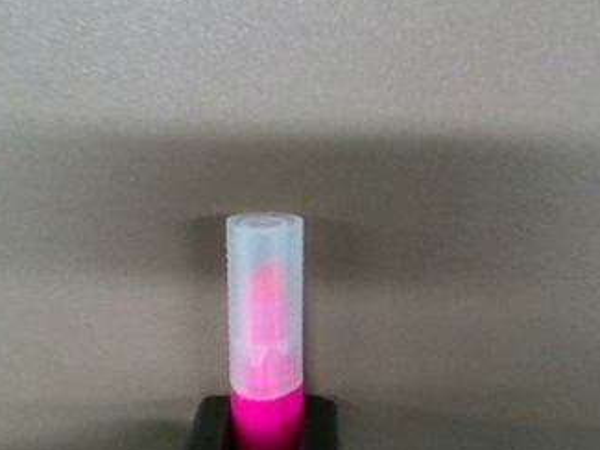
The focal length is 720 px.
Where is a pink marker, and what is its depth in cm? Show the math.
Position in the image: (264, 240)
Edge pixels: (233, 411), (301, 411)
Size in the image = 301 - 233 = 68 px
Actual size ≈ 1.4 cm
Depth = focal length * actual size / size in the image = 720 * 1.4 / 68 = 14.8 cm
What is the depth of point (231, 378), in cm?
14.5
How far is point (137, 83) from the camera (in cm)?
14.0
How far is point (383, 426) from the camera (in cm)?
15.3
